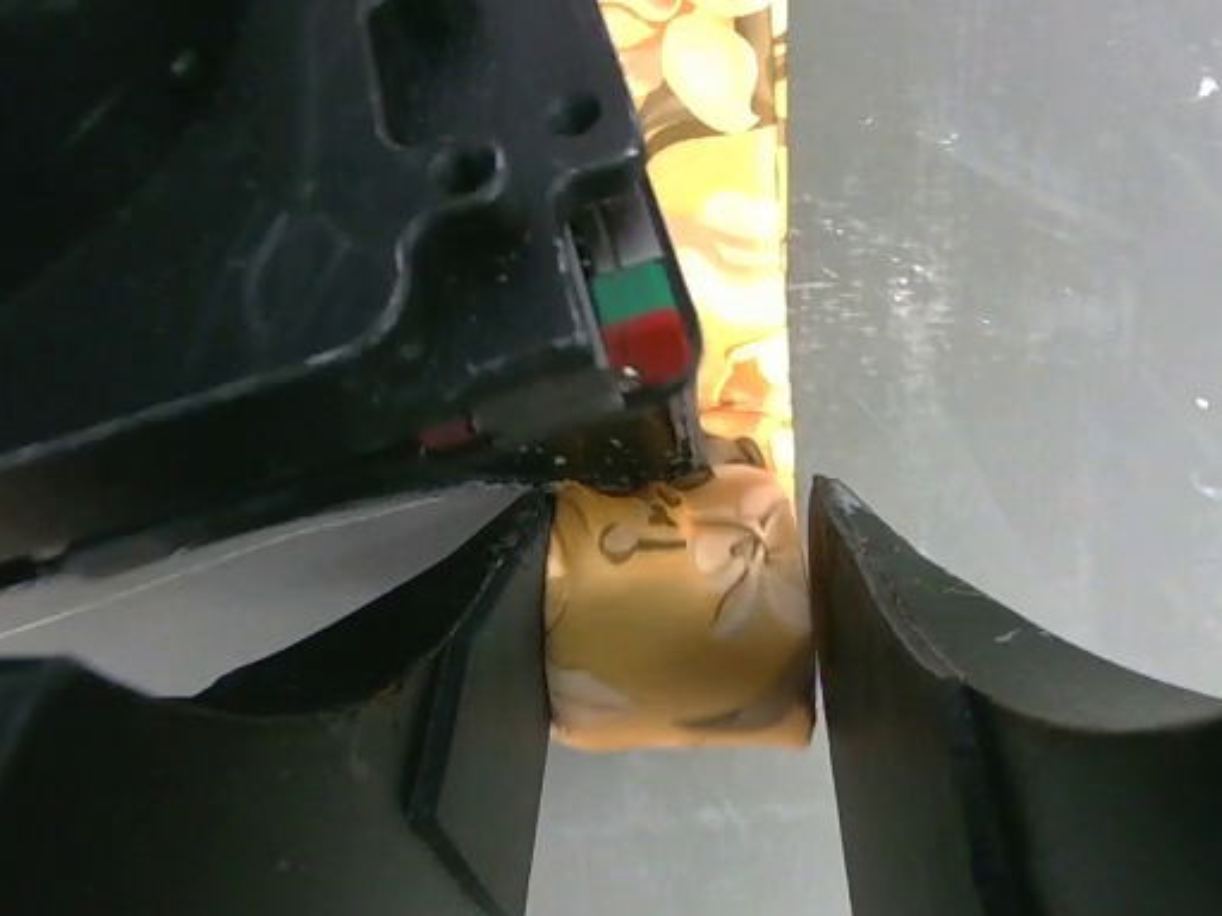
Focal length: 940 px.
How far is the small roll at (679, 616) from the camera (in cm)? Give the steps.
Actual size: about 3.7 cm
Edge pixels: (678, 484), (681, 745)
Apparent size = sqrt((681 - 678)^2 + (745 - 484)^2) = 261 px
Depth = focal length * actual size / apparent size = 940 * 3.7 / 261 = 13.3 cm
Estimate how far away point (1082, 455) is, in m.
0.17
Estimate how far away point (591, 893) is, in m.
0.17
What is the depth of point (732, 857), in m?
0.17
